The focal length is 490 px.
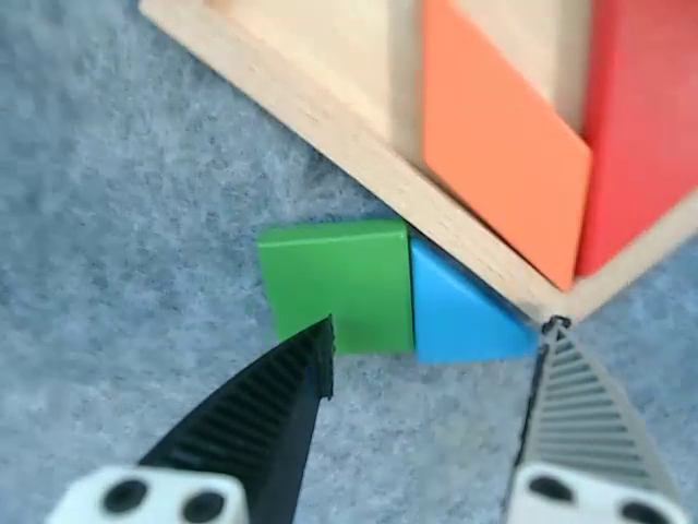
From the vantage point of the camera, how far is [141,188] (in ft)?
0.397

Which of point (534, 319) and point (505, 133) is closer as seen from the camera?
point (505, 133)

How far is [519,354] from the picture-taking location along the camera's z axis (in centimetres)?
12.7

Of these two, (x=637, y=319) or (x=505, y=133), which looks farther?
(x=637, y=319)

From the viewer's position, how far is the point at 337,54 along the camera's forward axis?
0.104 m

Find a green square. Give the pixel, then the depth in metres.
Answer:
(339, 284), 0.118 metres

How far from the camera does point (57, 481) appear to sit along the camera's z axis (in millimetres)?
172

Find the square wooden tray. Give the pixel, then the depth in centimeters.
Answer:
(328, 119), 10.4 centimeters

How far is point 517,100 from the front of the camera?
0.099 meters

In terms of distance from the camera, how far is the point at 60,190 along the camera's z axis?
0.122 m

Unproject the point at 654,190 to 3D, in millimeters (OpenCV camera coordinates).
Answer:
(66, -16, 106)

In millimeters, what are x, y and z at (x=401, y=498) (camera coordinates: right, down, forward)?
(18, 79, 167)

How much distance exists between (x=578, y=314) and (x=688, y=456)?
0.074 metres

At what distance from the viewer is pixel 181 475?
0.252 ft

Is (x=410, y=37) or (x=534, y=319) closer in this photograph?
(x=410, y=37)

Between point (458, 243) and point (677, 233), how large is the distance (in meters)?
0.049

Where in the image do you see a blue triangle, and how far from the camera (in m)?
(464, 314), 0.123 m

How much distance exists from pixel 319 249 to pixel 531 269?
0.166 feet

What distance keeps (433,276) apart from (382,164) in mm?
30

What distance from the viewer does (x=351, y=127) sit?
103mm
